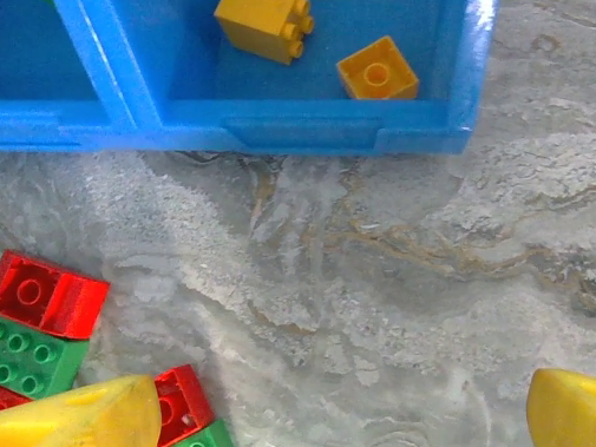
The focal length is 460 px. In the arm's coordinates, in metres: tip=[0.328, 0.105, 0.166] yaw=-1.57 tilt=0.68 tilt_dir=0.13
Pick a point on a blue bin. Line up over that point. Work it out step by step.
Blue bin: at (314, 132)
Going straight down, the gripper lands at: (373, 355)
Error right in the picture ≈ -0.022 m
Error up in the picture ≈ 0.104 m
Picture right, in the arm's axes = (cos(yaw), sin(yaw)) = (cos(-1.57), sin(-1.57)) = (0.001, -1.000)
Picture up, in the arm's axes = (-sin(yaw), cos(yaw)) = (1.000, 0.001)
Move = error right × picture right + error up × picture up = -0.022 × (0.001, -1.000) + 0.104 × (1.000, 0.001) = (0.104, 0.022) m
New position = tip + move = (0.328, 0.105) + (0.104, 0.022) = (0.432, 0.127) m
Distance to move = √(0.104² + 0.022²) = 0.106 m
Already lined up (within 0.02 m)? 0.106 ≥ 0.02, so no
